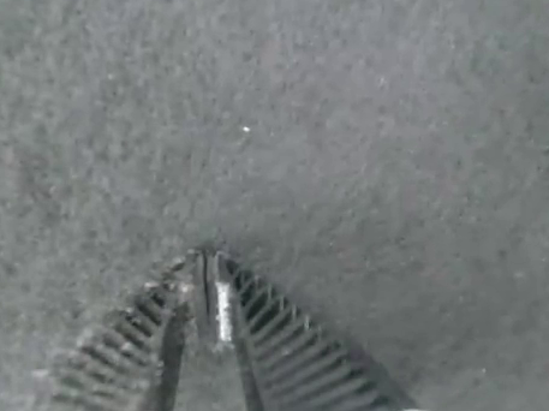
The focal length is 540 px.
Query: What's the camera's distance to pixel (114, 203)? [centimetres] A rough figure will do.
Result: 12 centimetres
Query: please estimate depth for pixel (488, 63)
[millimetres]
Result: 116 millimetres
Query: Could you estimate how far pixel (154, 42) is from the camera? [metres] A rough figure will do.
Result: 0.11 metres
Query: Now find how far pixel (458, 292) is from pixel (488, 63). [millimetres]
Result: 52 millimetres
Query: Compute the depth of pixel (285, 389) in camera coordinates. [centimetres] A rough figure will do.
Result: 9 centimetres
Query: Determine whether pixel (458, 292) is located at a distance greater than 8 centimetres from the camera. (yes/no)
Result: yes
